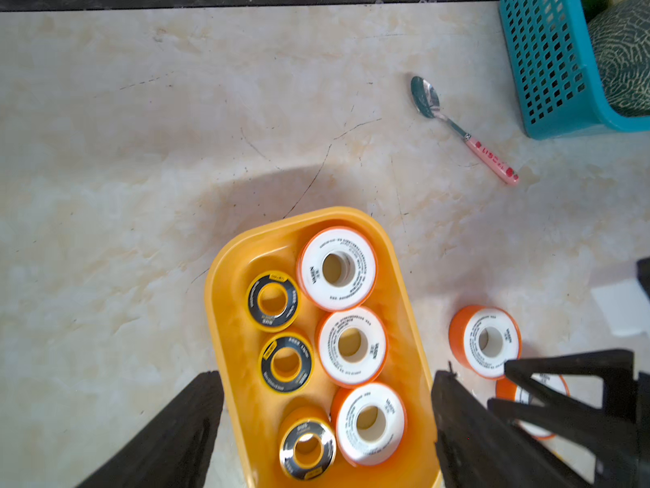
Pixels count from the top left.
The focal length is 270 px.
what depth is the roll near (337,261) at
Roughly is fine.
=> 27 cm.
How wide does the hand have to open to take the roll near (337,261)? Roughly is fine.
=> 7 cm.
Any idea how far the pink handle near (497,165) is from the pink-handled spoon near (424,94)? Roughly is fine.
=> 12 cm.
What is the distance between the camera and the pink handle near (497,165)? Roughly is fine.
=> 33 cm.
